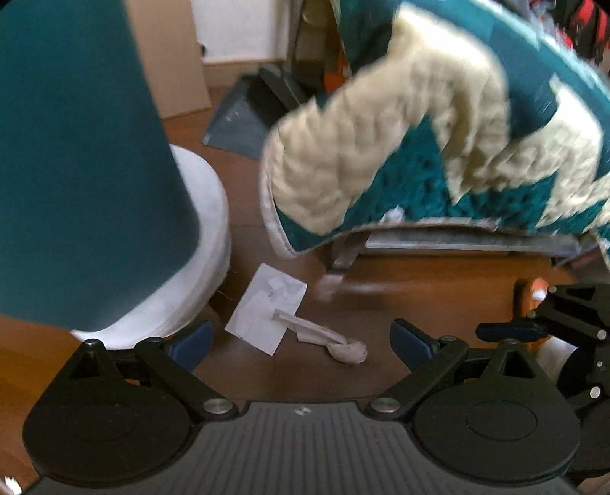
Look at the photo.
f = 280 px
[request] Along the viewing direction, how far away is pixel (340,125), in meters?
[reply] 0.146m
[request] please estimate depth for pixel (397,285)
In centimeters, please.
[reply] 46.2cm
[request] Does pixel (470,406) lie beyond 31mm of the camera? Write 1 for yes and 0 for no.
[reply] 1
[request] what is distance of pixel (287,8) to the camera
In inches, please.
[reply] 17.3in
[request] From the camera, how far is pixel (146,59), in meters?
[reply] 0.401m
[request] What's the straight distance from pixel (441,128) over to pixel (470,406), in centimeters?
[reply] 16.1cm
